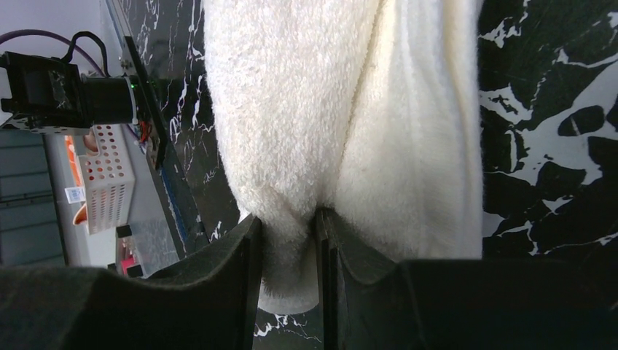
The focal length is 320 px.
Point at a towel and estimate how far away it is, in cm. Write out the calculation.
Pixel: (342, 76)
Edge pixels: (221, 157), (479, 156)
Size in pixels = √((479 - 221)² + (157 - 156)²) = 258 px
Physical size ≈ 10.2 cm
Depth = focal length × physical size / size in pixels = 320 × 10.2 / 258 = 12.7 cm
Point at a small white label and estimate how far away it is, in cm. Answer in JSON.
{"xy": [76, 193], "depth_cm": 60.1}
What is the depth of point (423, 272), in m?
0.04
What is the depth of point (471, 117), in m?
0.10
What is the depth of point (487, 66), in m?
0.10
